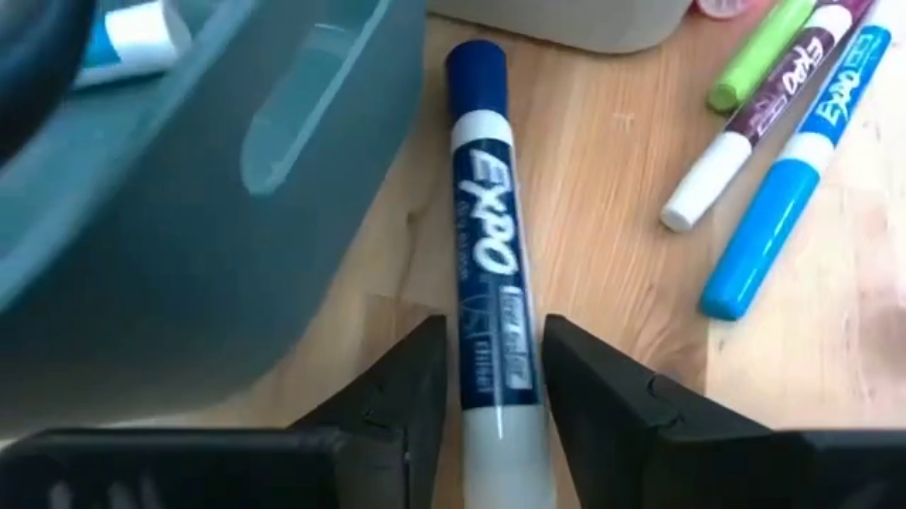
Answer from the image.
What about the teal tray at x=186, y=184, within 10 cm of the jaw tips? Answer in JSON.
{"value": true}

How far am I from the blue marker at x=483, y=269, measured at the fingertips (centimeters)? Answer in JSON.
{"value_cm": 1.9}

